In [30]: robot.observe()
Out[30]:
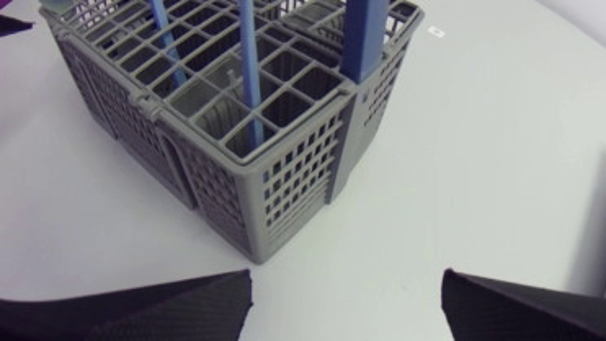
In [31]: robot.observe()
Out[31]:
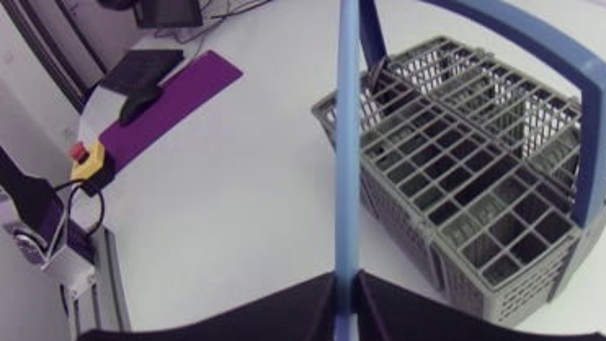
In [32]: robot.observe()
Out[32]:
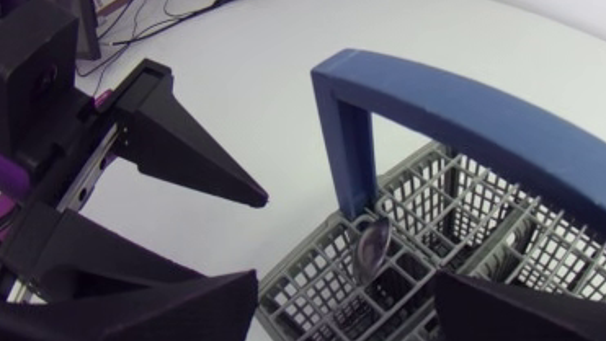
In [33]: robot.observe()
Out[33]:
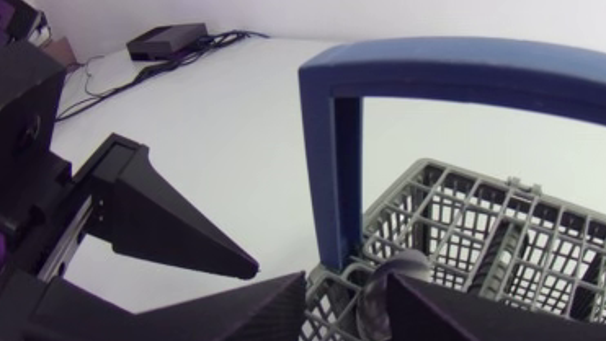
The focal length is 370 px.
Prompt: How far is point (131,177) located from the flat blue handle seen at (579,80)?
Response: In the real scene, point (131,177) and the flat blue handle seen at (579,80) are separated by 16.7 cm, point to point.

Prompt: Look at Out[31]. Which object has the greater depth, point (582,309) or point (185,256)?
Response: Of point (582,309) and point (185,256), the more remote from the camera is point (185,256).

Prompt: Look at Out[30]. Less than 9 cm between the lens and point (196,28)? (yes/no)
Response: No.

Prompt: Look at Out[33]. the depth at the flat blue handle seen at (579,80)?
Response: Measured from the camera, the flat blue handle seen at (579,80) is 5.0 cm away.

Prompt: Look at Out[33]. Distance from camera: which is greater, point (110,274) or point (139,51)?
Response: Out of point (110,274) and point (139,51), the one further from the camera is point (139,51).

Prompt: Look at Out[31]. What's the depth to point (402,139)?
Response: Point (402,139) is at a depth of 25.2 cm.

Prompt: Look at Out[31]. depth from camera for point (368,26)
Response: Along the camera's viewing axis, point (368,26) is 27.9 cm out.

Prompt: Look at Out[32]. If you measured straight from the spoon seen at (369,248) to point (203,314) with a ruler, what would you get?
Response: The spoon seen at (369,248) and point (203,314) are 8.6 cm apart.

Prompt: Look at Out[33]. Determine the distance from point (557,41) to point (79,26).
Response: The real-world distance between point (557,41) and point (79,26) is approximately 183.1 cm.

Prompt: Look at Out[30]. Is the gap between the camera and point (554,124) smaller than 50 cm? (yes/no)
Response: Yes.

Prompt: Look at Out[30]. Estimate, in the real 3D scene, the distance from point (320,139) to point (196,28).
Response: Measured point to point, point (320,139) and point (196,28) are 8.5 cm apart.

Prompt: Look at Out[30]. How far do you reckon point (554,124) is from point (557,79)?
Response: As the crow flies, point (554,124) to point (557,79) is 9.0 cm.

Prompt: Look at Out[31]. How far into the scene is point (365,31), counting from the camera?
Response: Point (365,31) lies at roughly 28.3 cm from the camera.

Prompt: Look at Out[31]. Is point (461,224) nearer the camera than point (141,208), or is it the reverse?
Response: Comparing point (461,224) with point (141,208), the nearer to the camera is point (461,224).

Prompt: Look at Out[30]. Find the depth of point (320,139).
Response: Along the camera's viewing axis, point (320,139) is 17.1 cm out.

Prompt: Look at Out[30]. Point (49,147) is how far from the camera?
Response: Point (49,147) appears at a camera distance of 27.5 cm.

